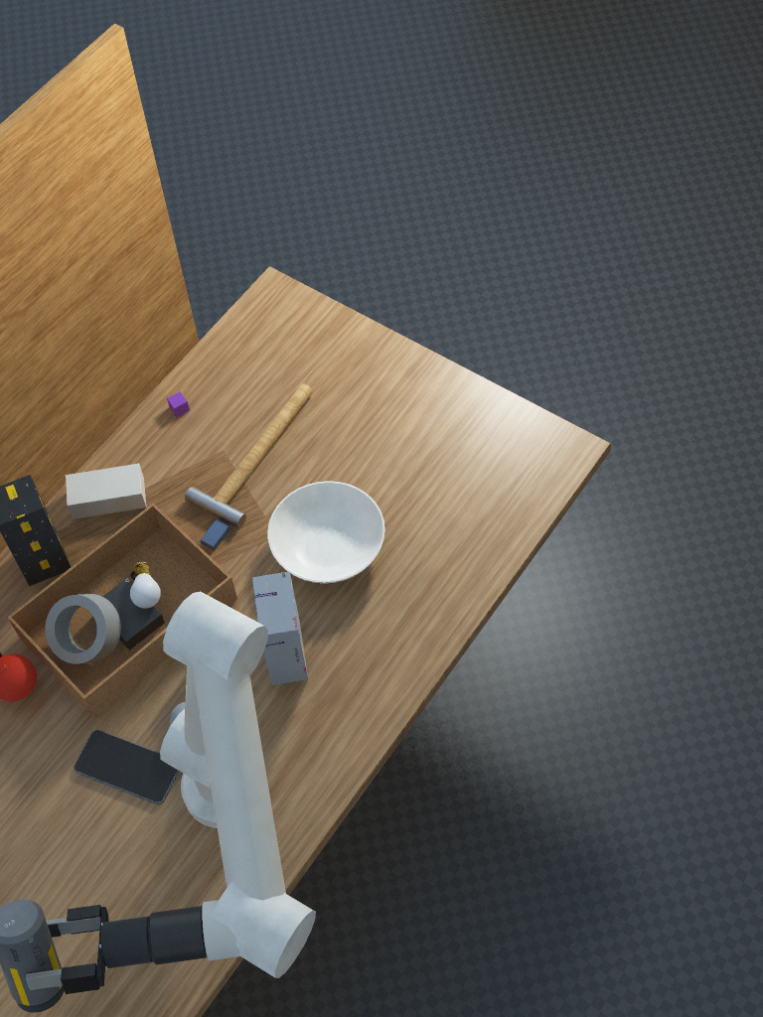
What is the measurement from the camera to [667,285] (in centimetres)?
344.3

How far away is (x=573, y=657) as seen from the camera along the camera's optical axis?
9.622ft

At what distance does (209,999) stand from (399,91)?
8.555ft

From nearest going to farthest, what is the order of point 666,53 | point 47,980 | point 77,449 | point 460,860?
1. point 47,980
2. point 460,860
3. point 77,449
4. point 666,53

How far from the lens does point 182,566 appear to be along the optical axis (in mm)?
2362

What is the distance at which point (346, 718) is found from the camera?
2211mm

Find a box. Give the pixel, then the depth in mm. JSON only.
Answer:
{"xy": [105, 491], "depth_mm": 2397}

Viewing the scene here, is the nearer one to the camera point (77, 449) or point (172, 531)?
point (172, 531)

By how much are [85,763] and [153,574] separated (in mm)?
342

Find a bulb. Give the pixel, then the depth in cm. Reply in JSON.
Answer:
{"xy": [144, 587], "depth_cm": 225.3}

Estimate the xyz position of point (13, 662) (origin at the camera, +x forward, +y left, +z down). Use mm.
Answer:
(2210, 577, 242)

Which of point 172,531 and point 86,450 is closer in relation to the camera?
point 172,531

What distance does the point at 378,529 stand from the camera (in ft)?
7.700

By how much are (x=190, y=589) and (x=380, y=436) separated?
0.435 metres

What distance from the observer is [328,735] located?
7.209ft

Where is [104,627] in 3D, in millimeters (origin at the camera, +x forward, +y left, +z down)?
(2214, 434, 186)

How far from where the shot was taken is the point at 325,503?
239.5 centimetres

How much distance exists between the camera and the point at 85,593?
7.687ft

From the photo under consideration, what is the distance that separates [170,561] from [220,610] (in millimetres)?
551
